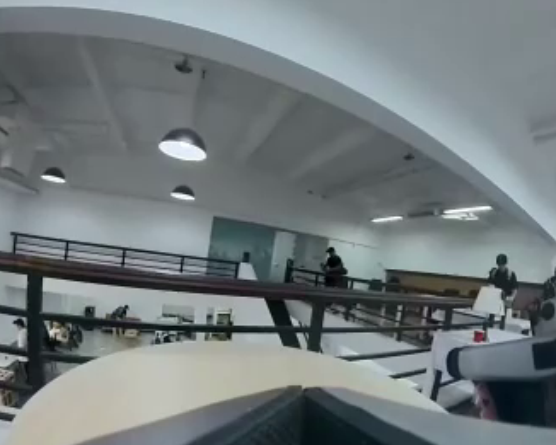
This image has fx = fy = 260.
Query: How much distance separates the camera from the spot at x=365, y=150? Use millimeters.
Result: 5010
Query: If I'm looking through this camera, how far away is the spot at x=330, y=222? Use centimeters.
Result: 728.3
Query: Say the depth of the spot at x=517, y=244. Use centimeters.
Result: 460.8
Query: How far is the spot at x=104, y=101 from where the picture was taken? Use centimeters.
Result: 394.2
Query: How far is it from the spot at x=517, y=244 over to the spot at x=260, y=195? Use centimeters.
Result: 668.3
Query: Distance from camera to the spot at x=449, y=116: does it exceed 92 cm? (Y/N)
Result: Y
